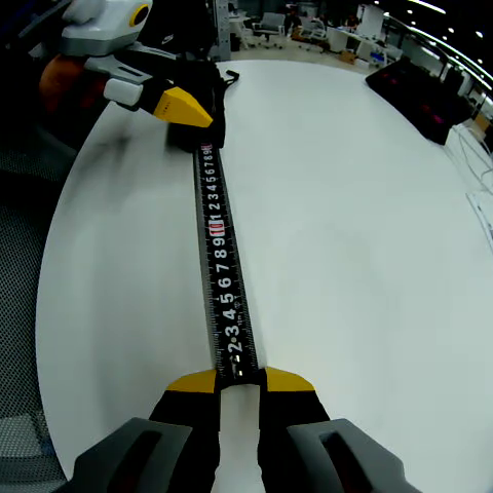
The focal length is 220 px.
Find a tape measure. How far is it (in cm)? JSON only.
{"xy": [228, 313], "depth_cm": 11.8}
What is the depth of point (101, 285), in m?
0.153
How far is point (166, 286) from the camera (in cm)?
15.1
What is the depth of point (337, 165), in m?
0.189
